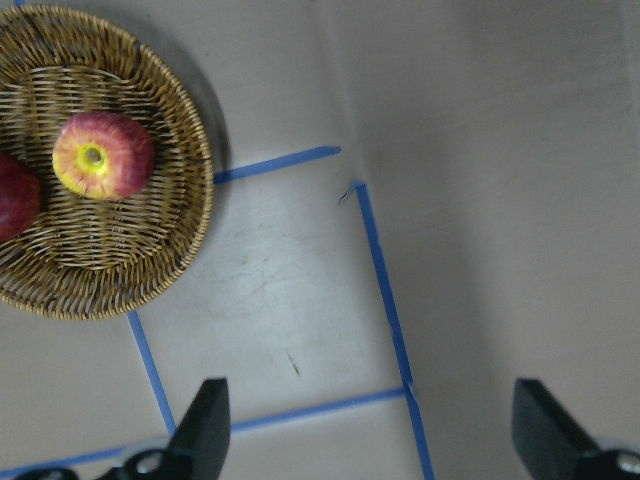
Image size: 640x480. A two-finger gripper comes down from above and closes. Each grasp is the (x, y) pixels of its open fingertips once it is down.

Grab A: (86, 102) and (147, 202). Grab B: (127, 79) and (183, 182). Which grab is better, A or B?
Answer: A

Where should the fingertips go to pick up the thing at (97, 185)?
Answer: [[104, 99], [121, 210]]

